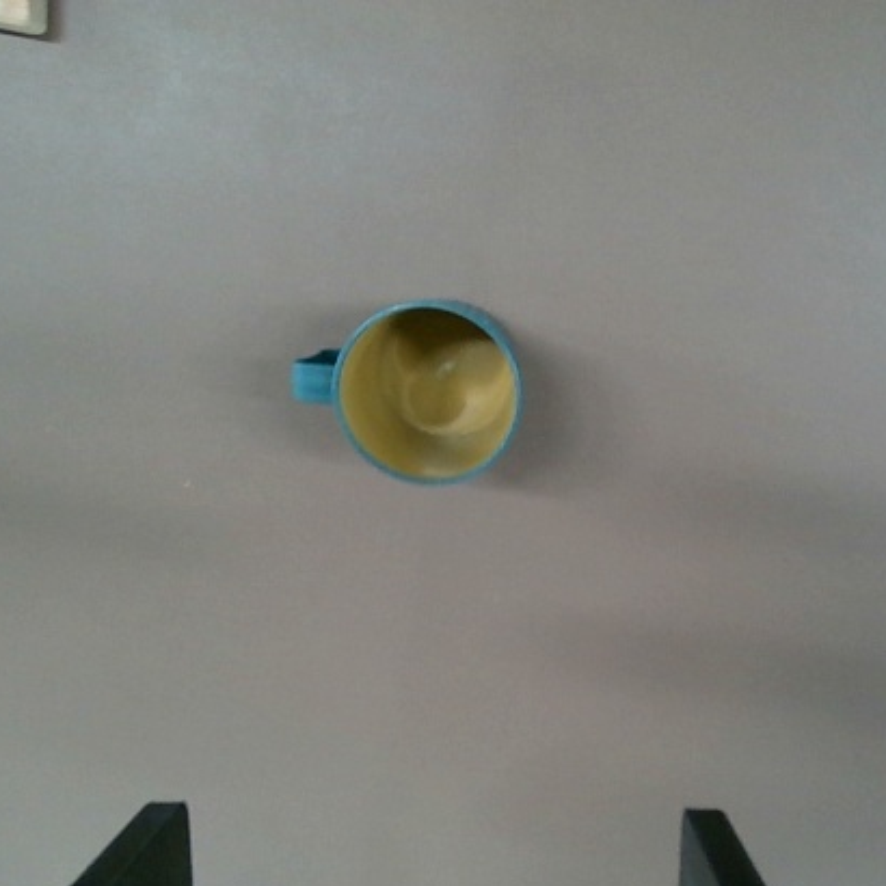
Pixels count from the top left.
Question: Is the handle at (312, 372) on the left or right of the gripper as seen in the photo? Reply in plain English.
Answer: The lateral correction needed for the handle at (312, 372) is to the left.

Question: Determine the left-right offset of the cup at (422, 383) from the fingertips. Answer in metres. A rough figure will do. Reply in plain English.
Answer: Lining my fingers up with the cup at (422, 383) takes a sideways move of 0.03 m left.

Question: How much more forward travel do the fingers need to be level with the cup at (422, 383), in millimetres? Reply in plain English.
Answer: Along where the gripper points, the separation between its tips and the cup at (422, 383) is 313 mm.

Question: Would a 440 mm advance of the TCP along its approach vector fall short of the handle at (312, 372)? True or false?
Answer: false

